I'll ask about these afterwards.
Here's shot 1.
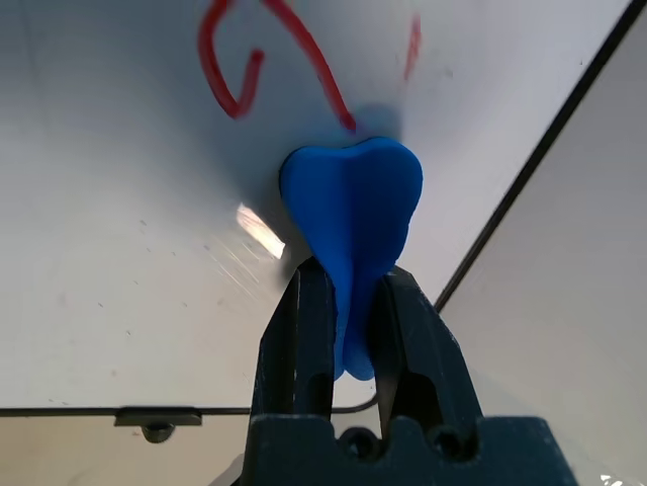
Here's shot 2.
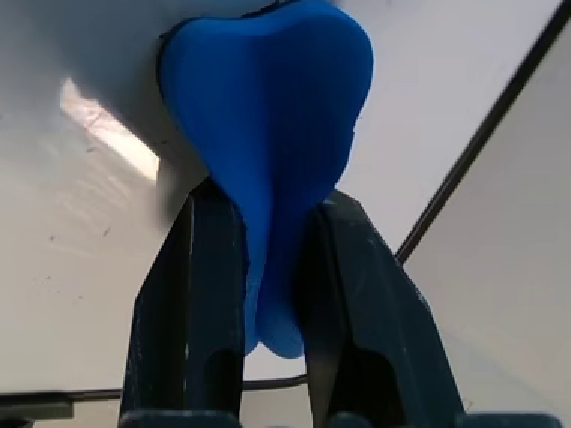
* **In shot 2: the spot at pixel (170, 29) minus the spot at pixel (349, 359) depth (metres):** 0.023
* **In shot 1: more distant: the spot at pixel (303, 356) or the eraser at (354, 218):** eraser at (354, 218)
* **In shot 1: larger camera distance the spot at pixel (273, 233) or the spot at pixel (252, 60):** spot at pixel (273, 233)
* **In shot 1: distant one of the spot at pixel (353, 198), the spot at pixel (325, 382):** spot at pixel (353, 198)
